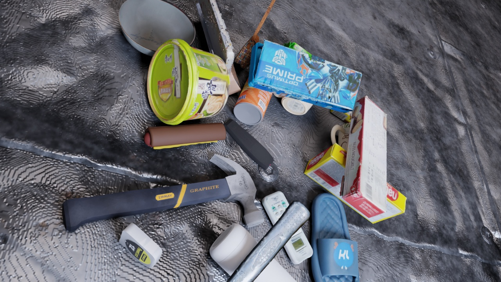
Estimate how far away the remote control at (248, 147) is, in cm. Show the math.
Opposite edges: (225, 121), (270, 165)
Actual size across the line of sight: about 12.6 cm
Size in the image = sqrt((270 - 225)^2 + (165 - 121)^2) = 63 px
Focal length: about 360 px
Distance = focal length * actual size / size in the image = 360 * 12.6 / 63 = 72.0 cm
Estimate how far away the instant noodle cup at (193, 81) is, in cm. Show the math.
Opposite edges: (177, 38), (177, 124)
Actual size across the line of sight: about 15.4 cm
Size in the image = 124 - 38 = 86 px
Distance = focal length * actual size / size in the image = 360 * 15.4 / 86 = 64.5 cm
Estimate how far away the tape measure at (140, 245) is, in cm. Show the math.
Opposite edges: (123, 229), (157, 261)
Actual size across the line of sight: about 6.6 cm
Size in the image = sqrt((157 - 123)^2 + (261 - 229)^2) = 47 px
Distance = focal length * actual size / size in the image = 360 * 6.6 / 47 = 50.6 cm
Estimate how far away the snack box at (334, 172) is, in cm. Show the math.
Opposite edges: (317, 155), (397, 215)
Actual size across the line of sight: about 21.2 cm
Size in the image = sqrt((397 - 317)^2 + (215 - 155)^2) = 100 px
Distance = focal length * actual size / size in the image = 360 * 21.2 / 100 = 76.3 cm
